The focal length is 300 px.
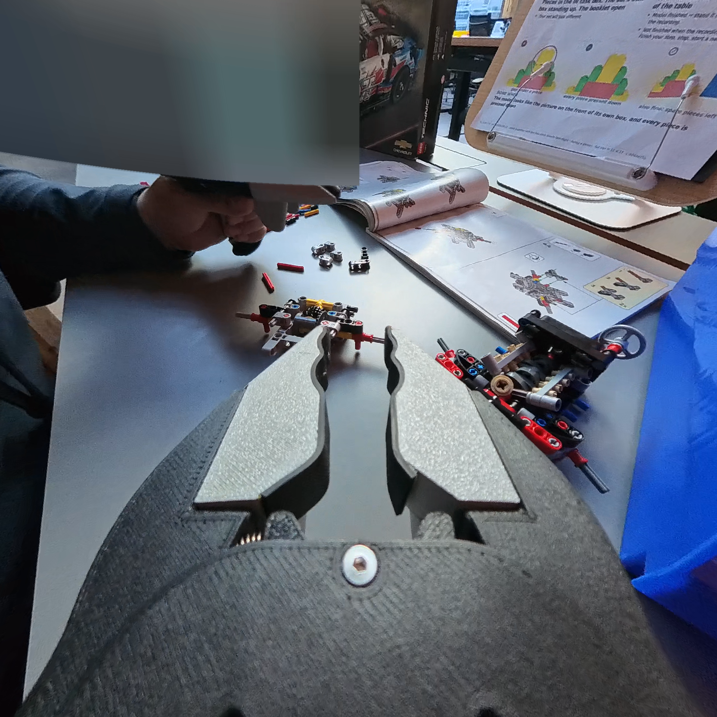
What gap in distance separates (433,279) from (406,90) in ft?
1.515

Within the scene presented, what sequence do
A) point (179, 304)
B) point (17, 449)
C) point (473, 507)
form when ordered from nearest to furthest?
point (473, 507) → point (17, 449) → point (179, 304)

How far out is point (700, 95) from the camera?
29.8cm

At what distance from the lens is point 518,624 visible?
0.043 metres

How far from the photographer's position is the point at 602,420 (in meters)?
0.203

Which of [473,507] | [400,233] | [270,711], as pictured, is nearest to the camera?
[270,711]

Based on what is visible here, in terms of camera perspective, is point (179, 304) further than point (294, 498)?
Yes

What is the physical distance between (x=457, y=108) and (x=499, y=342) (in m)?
2.514

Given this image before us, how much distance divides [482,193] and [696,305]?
0.301m

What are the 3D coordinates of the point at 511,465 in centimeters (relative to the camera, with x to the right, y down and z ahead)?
(3.6, 2.5, 7.1)

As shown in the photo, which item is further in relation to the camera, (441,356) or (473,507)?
(441,356)

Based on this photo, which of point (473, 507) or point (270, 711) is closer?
point (270, 711)

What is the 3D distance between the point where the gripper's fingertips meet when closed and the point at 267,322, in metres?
0.124

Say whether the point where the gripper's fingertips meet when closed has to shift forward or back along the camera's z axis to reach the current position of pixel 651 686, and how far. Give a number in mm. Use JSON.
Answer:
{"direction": "back", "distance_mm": 112}

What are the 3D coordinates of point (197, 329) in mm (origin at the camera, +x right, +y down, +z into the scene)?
(-142, -26, 266)

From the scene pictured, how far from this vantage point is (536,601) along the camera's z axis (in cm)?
4.6

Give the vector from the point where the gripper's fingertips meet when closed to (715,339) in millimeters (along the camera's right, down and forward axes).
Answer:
(187, 4, 4)

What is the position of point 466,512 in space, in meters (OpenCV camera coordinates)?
(0.022, 0.032, 0.062)

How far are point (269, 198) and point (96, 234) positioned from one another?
0.202m

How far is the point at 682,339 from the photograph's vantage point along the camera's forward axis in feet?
0.650

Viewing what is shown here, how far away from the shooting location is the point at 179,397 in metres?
0.216

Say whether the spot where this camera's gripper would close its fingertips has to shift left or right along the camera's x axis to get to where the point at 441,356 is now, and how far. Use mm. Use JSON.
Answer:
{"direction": "right", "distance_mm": 58}

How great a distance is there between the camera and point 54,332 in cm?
93.7

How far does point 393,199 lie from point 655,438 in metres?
0.339

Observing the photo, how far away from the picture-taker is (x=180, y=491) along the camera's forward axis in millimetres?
65

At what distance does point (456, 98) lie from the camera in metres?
1.990

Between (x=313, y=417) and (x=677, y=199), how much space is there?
0.452m
